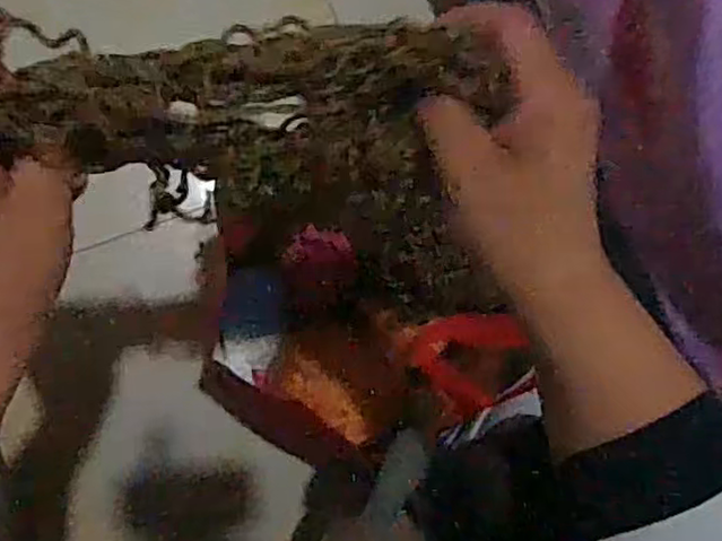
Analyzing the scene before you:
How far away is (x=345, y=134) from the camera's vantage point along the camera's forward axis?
0.953ft

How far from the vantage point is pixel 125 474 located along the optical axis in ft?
2.319

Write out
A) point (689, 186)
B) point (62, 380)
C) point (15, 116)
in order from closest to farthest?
point (15, 116), point (689, 186), point (62, 380)

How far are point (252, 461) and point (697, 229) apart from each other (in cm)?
44.9

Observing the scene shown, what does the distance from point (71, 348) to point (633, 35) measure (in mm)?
539

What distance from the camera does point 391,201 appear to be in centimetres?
30.4

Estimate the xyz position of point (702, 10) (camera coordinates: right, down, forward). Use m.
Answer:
(0.209, -0.159, 0.472)

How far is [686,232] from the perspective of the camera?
54.5 centimetres

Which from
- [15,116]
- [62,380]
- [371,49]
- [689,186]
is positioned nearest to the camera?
[15,116]

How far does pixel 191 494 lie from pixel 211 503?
21 mm

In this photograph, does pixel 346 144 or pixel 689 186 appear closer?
pixel 346 144

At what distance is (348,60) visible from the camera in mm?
275

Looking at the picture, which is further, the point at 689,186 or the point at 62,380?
the point at 62,380

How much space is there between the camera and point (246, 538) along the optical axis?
728 mm

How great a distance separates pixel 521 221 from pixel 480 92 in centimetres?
5.1

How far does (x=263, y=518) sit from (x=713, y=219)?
48.0 cm

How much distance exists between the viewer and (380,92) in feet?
0.921

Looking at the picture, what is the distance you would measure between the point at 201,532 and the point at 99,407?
154mm

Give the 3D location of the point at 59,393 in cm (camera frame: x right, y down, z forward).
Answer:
(-27.5, 11.2, 68.6)

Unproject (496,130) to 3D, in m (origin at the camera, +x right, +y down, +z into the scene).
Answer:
(0.050, -0.052, 0.282)

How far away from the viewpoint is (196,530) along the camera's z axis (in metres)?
0.721

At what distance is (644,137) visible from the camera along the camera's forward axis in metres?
0.563

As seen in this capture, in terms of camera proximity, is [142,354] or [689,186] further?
[142,354]
